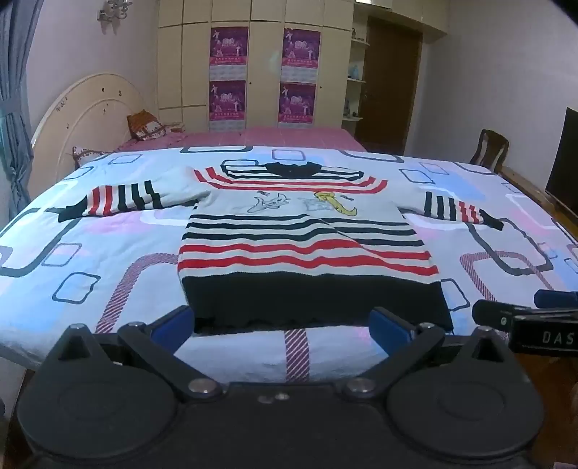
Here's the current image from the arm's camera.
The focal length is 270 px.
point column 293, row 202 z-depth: 580 mm.
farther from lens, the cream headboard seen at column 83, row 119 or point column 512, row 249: The cream headboard seen at column 83, row 119.
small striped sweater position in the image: column 300, row 238
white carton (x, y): Not visible.
